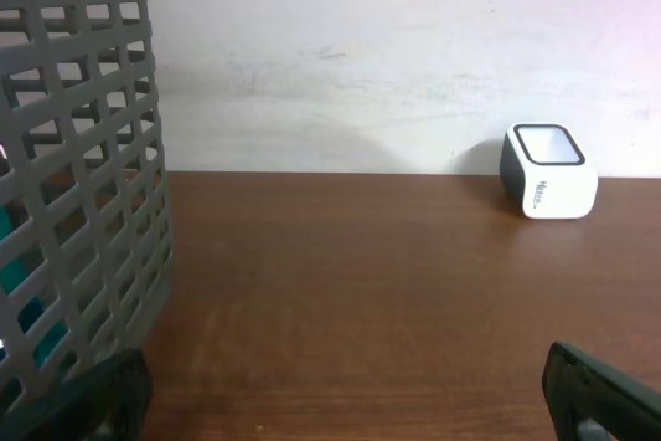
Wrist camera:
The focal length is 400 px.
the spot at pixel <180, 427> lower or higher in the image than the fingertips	lower
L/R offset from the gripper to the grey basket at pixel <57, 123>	left 13.9 centimeters
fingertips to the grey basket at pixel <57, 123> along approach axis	12.1 centimeters
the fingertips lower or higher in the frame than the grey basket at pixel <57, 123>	lower
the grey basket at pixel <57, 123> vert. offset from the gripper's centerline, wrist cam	up 3.2 centimeters
